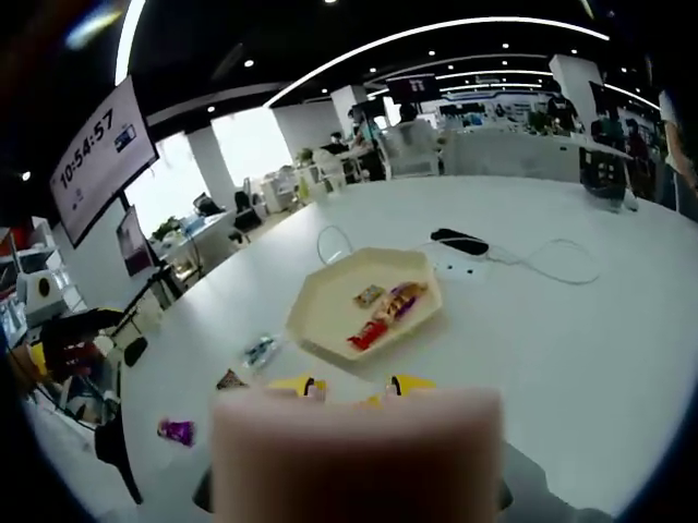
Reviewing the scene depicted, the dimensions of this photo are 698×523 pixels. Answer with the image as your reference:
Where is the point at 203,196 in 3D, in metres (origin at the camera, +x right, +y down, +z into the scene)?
(-2.969, -1.464, 3.703)

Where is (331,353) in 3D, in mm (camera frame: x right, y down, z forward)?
(-28, 101, 269)

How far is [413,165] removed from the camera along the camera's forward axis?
1.860 m

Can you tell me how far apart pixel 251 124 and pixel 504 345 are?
5.908m

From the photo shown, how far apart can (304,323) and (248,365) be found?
0.102 metres

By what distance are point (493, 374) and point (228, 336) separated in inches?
15.61

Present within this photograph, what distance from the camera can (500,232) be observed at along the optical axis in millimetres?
374

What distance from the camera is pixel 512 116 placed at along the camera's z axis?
3839 mm

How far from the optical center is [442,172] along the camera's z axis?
72.24 inches

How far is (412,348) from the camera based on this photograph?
0.790 feet

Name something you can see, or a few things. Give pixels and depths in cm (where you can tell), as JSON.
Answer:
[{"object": "clear packet", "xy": [260, 351]}, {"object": "cream hexagonal tray", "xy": [316, 316], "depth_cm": 32.9}, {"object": "white cable", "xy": [510, 262]}, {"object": "purple sweet", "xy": [175, 430]}]

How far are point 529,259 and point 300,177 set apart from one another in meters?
4.049

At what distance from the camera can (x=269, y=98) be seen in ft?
13.650

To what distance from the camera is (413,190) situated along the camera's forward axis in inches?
28.67

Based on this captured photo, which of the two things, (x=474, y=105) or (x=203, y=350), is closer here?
(x=203, y=350)

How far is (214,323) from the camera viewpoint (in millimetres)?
400

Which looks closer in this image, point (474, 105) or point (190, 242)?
point (190, 242)

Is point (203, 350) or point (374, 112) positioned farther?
point (374, 112)
